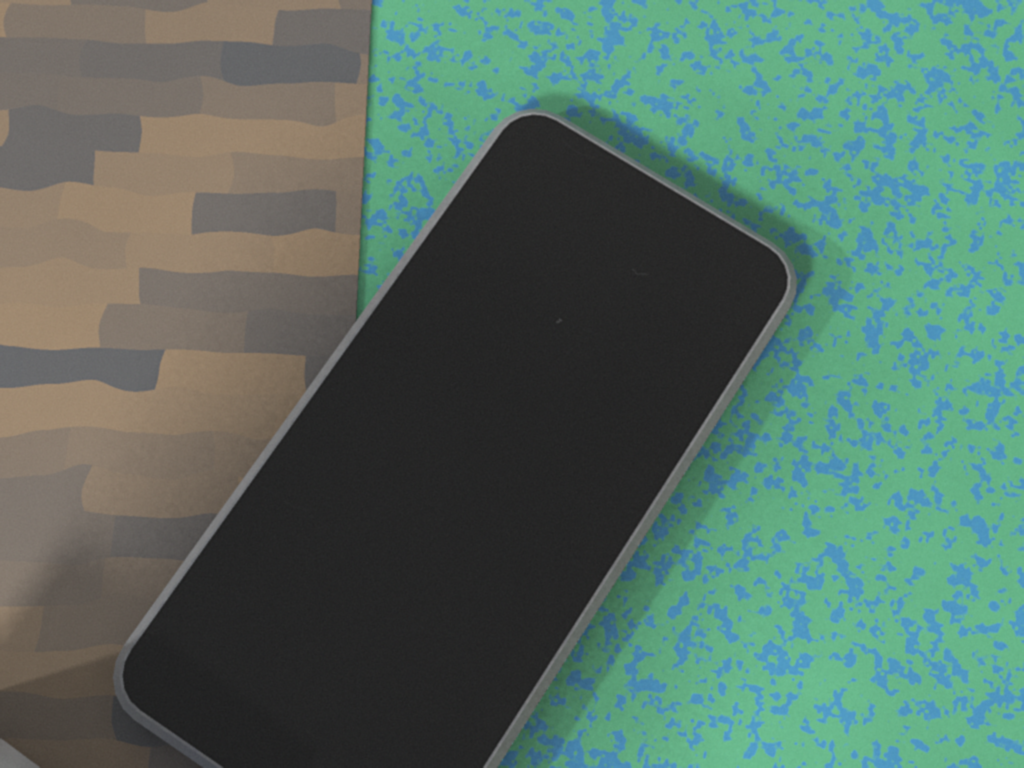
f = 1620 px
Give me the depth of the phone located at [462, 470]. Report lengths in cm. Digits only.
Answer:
30.1
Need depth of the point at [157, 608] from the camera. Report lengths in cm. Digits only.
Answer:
29.4
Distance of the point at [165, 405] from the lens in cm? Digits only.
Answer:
31.3
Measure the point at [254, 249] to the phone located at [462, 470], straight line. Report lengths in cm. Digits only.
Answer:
6.3
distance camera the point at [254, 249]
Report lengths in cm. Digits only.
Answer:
32.2
